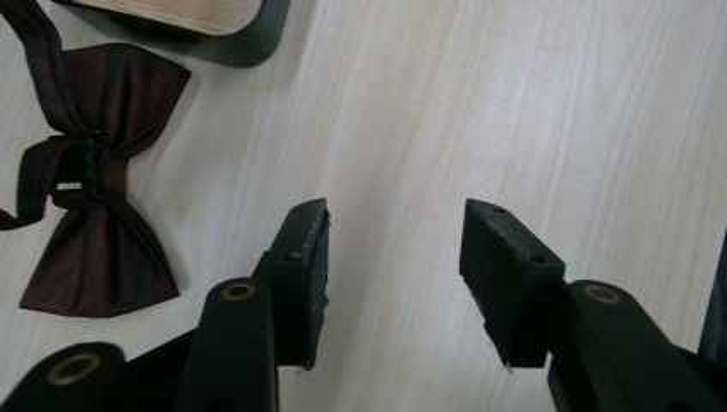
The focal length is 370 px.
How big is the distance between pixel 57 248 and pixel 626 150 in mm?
259

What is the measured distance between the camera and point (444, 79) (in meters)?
0.176

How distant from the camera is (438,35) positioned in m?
0.177

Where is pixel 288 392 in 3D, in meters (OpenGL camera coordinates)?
(-0.035, -0.086, -0.171)

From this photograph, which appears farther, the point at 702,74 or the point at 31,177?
the point at 702,74

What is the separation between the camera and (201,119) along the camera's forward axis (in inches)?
6.91

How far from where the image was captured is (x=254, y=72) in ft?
0.578

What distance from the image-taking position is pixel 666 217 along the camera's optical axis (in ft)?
0.567

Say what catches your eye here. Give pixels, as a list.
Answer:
- dark maroon bow tie (93, 172)

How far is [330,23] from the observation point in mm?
178

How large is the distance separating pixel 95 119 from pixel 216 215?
65 mm

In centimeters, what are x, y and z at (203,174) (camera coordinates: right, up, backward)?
(-7.6, 1.5, -17.5)

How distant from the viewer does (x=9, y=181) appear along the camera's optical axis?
175mm

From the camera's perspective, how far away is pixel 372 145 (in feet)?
0.575

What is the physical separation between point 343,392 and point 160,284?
9.7 centimetres

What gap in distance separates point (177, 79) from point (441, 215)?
136 mm

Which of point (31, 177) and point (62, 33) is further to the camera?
point (62, 33)
